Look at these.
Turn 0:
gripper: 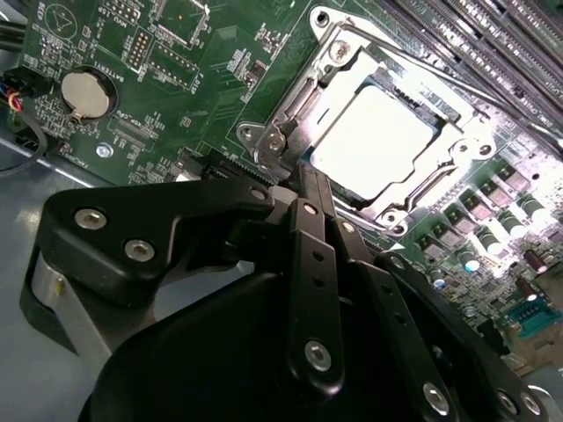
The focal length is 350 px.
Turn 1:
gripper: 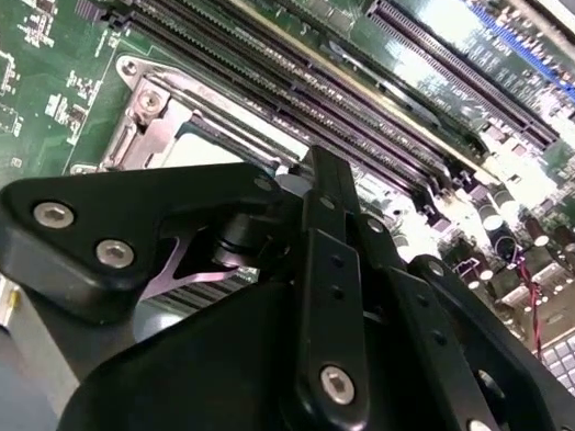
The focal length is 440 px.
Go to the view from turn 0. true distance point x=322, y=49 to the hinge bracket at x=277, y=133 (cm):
3.9
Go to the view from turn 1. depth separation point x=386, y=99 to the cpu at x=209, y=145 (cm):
3.6
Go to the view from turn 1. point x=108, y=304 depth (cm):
7.2
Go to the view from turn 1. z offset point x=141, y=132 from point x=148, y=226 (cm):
8.8
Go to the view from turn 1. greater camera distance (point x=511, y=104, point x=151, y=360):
point x=511, y=104
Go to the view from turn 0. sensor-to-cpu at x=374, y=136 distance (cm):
15.1
